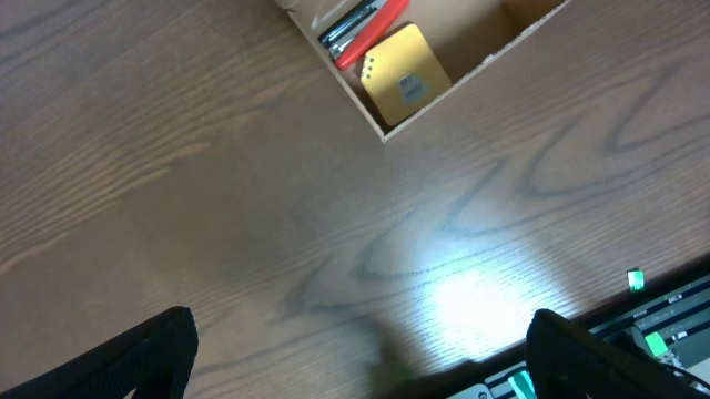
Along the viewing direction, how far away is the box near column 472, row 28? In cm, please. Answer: 38.0 cm
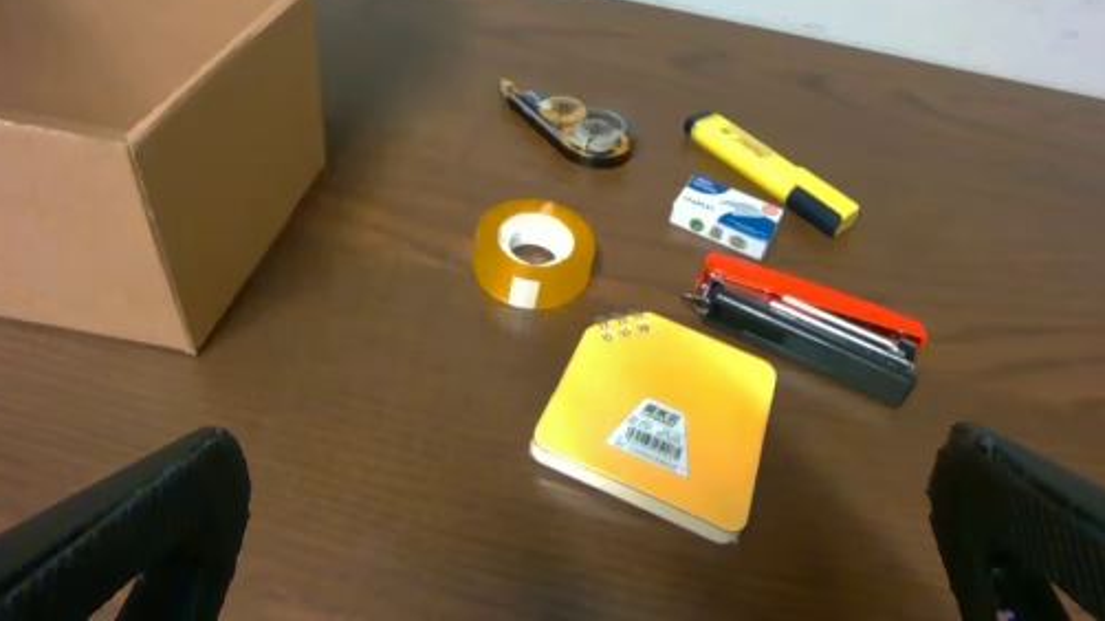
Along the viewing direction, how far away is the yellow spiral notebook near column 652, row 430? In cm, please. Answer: 26.5 cm
